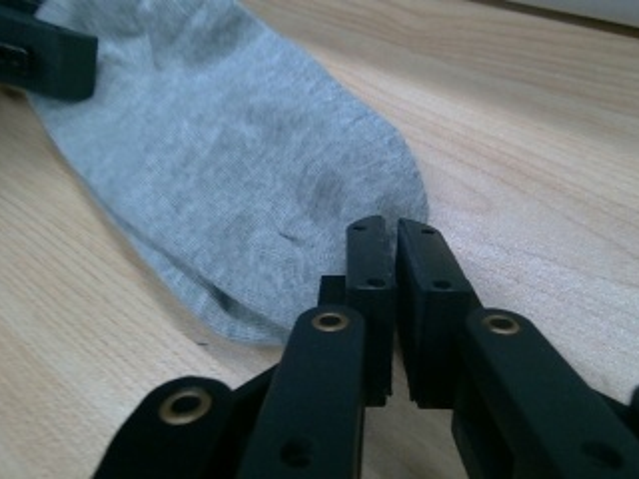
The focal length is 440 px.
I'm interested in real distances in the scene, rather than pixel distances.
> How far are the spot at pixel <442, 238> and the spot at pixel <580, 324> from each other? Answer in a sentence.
They're about 4.4 cm apart.
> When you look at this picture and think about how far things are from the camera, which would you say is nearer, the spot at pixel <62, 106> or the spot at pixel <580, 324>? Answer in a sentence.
That's the spot at pixel <580, 324>.
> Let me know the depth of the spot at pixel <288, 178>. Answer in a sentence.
It's about 10.8 cm away.
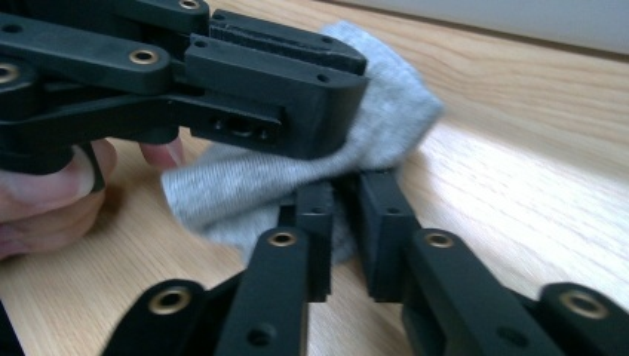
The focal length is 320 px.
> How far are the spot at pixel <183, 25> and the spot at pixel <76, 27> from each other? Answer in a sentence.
They're about 2.6 cm apart.
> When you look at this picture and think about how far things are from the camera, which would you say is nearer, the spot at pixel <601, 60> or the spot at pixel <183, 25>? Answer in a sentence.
That's the spot at pixel <183, 25>.
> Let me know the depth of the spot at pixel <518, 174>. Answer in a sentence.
It's about 10.3 cm away.
